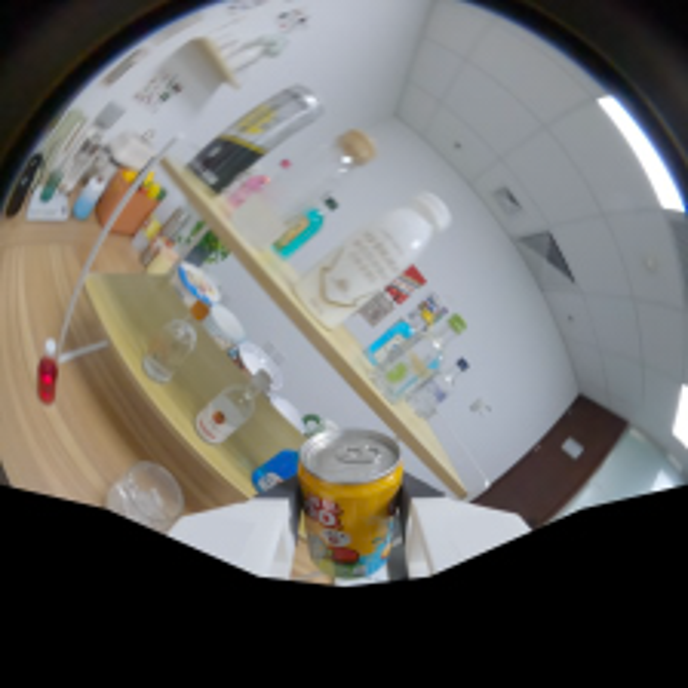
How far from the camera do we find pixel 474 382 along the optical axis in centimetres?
214.1

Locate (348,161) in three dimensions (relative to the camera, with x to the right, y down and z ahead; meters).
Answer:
(0.004, -0.163, 0.196)

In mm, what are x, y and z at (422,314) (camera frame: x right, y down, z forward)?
(606, -241, 2017)

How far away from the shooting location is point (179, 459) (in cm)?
34.3

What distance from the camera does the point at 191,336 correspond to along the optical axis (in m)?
0.229

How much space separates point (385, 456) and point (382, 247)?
0.503 feet

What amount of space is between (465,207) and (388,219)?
219.9 cm

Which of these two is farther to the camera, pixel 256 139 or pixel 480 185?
pixel 480 185

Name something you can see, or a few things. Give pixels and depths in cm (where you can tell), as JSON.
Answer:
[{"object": "light strip", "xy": [646, 155]}, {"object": "wooden counter", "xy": [62, 446]}, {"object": "clear empty glass", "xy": [145, 496]}, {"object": "yellow drink can", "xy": [351, 514], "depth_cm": 9.4}, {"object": "white jug", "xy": [376, 253], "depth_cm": 19.7}]

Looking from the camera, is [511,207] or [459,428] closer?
[511,207]

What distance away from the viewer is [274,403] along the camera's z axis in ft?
2.216

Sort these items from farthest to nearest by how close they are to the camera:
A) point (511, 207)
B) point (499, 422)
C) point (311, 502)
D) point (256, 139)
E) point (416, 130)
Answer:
point (499, 422) > point (416, 130) > point (511, 207) > point (256, 139) > point (311, 502)

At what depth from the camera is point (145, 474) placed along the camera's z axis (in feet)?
0.594

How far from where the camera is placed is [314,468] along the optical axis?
99 mm

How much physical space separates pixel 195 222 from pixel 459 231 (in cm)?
192.4

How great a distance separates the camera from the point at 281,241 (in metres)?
0.303

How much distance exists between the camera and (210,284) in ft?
2.168

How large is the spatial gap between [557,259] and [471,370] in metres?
1.220
